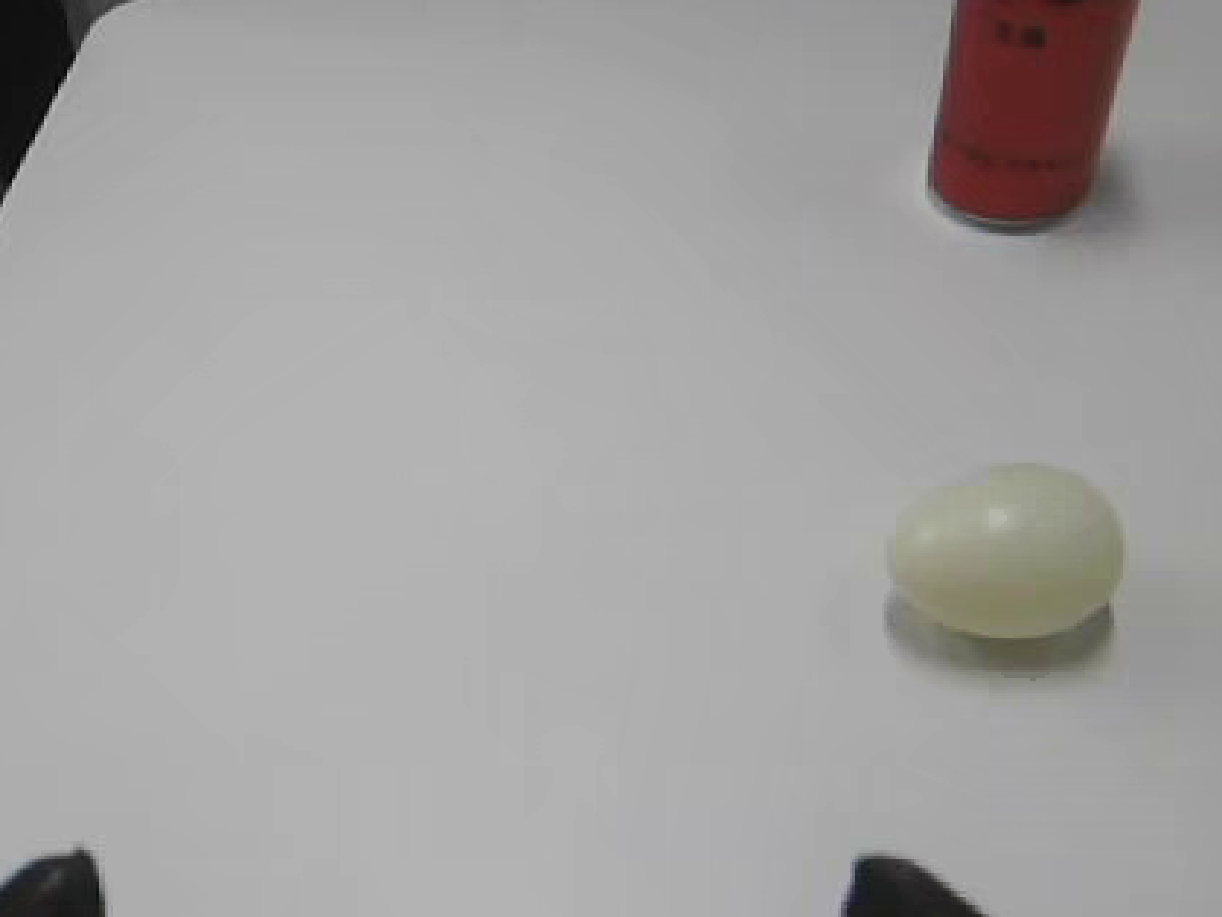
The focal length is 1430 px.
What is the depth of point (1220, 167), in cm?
49.8
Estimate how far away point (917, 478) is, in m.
0.421
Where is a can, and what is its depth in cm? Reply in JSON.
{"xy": [1028, 77], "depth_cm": 44.1}
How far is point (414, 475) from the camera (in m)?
0.441
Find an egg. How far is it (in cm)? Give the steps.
Pixel: (1005, 551)
Endpoints: (1000, 468), (1014, 639)
Size in the image = sqrt((1014 - 1000)**2 + (639 - 468)**2) = 172 px
True size ~ 4.3 cm
Depth = focal length * true size / size in the image = 1430 * 4.3 / 172 = 35.8 cm
